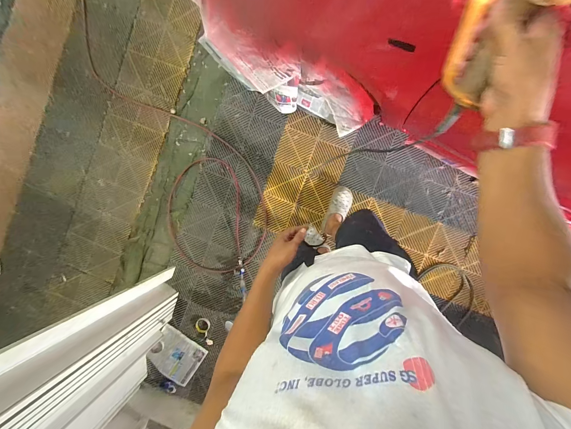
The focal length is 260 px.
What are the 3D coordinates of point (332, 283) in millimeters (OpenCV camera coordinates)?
(79, 117, 429)

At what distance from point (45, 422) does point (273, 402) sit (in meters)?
1.002

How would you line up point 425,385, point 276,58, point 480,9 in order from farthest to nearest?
point 276,58 > point 480,9 > point 425,385

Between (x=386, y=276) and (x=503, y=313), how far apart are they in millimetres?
155

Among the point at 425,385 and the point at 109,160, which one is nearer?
the point at 425,385

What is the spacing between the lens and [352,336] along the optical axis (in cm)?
30.4

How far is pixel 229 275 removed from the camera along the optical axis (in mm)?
1500

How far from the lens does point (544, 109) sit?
294 millimetres

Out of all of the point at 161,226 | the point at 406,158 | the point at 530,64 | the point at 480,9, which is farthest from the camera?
the point at 161,226

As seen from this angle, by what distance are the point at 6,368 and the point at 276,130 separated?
135.7cm

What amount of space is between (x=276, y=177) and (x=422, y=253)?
3.106 ft

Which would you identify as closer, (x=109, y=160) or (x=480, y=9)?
(x=480, y=9)

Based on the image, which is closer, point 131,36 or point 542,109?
point 542,109

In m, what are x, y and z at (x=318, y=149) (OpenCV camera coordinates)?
(0.191, -0.371, 1.460)

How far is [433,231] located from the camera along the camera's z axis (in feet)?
4.685

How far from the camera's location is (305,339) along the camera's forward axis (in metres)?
0.325

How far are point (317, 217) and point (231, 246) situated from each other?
1.729 feet

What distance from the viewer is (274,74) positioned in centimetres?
105.4

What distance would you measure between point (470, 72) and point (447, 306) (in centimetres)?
146.4

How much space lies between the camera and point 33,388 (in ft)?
2.386

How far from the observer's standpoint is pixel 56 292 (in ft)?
5.422

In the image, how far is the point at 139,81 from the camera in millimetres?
1521

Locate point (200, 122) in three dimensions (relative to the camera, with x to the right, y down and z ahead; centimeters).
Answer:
(-50.8, -54.7, 151.9)
